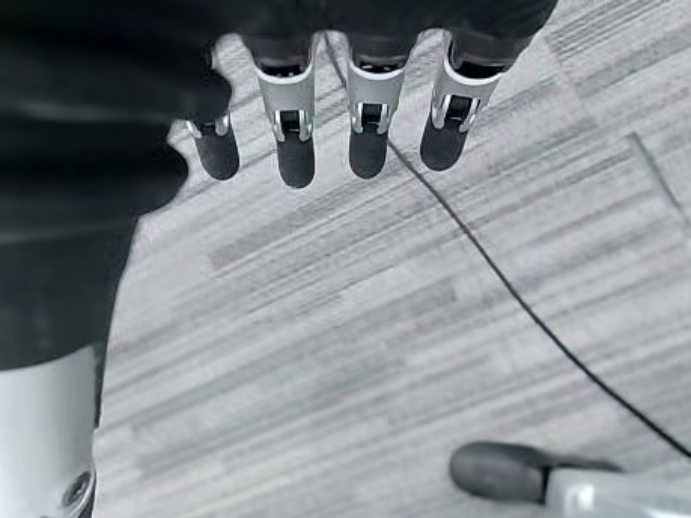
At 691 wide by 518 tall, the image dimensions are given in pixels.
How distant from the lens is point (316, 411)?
0.623m

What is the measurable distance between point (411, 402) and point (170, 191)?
58.3 centimetres

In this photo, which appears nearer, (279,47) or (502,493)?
(279,47)

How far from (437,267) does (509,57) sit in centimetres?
50.9

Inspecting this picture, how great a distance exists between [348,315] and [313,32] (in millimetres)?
556

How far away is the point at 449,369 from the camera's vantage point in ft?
1.980

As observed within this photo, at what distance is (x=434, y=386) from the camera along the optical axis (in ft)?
1.980

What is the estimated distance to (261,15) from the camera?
0.066m

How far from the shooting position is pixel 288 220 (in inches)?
25.62

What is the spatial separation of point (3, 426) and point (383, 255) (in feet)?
1.926

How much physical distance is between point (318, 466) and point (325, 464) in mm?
10

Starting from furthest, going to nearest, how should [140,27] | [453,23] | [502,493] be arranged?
1. [502,493]
2. [453,23]
3. [140,27]

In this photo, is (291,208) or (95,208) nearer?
(95,208)

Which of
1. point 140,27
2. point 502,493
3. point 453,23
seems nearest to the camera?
point 140,27

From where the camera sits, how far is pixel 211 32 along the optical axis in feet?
0.196

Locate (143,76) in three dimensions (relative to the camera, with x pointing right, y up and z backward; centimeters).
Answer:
(-2.2, 2.0, -5.1)

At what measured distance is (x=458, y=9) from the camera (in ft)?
0.268

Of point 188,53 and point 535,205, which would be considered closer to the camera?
point 188,53

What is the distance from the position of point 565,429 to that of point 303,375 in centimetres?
31.0

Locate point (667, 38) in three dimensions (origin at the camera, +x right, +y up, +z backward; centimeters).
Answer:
(36.7, 25.4, -62.2)

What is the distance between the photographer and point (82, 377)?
0.060m

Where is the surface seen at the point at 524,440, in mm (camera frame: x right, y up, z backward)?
(205, -212, -585)

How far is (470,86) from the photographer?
0.449 feet
